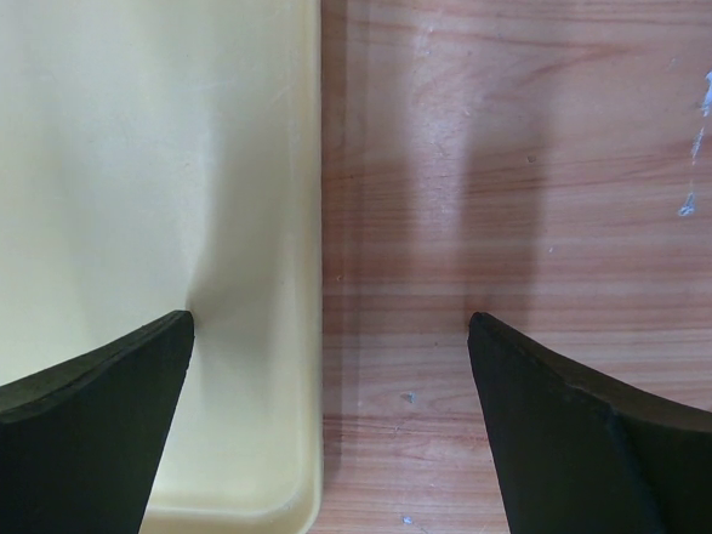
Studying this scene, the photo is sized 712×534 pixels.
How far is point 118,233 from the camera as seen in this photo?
0.469ft

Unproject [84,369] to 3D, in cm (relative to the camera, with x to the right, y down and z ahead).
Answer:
(-5.6, 2.1, 9.5)

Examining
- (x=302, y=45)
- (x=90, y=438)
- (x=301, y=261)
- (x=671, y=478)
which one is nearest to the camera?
(x=671, y=478)

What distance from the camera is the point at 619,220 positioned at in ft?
0.450

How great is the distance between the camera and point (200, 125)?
13.0cm

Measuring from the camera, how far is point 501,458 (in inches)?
4.75

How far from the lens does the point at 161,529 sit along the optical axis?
182mm

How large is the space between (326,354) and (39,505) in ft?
0.304

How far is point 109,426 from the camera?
0.323 feet

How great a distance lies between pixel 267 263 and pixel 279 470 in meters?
0.081

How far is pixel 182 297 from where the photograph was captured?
0.150m

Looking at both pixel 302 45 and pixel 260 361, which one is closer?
pixel 302 45

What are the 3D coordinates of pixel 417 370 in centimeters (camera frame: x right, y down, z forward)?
(2.1, 3.5, 15.9)

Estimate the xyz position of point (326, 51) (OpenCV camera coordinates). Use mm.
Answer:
(-8, -57, 124)

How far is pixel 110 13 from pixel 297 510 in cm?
17.0

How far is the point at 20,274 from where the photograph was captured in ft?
0.490

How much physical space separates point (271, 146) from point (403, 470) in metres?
0.124

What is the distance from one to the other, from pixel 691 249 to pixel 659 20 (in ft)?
0.213

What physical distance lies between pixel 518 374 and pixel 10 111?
154 mm

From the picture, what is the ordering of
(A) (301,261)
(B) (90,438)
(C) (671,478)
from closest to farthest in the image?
(C) (671,478)
(B) (90,438)
(A) (301,261)

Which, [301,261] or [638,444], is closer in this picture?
[638,444]

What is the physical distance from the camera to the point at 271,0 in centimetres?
11.8

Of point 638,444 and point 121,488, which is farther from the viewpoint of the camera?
point 121,488
